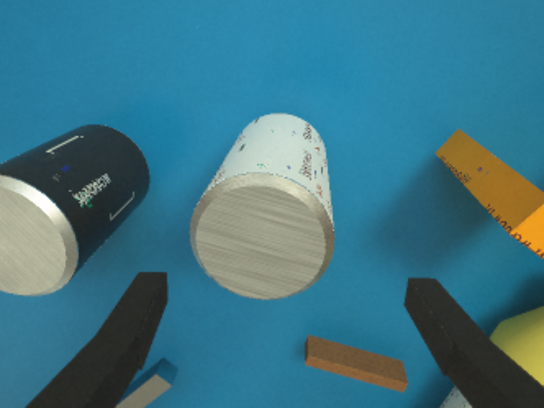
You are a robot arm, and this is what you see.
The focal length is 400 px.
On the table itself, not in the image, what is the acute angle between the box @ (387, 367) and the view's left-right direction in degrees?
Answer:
15°
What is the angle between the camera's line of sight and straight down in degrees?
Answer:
26°
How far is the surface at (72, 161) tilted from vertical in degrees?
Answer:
0°
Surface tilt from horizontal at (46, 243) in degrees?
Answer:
0°
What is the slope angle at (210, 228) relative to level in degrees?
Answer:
0°
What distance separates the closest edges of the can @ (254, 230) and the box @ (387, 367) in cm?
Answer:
13.2 cm
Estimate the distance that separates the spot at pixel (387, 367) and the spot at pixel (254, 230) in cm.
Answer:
23.7 cm
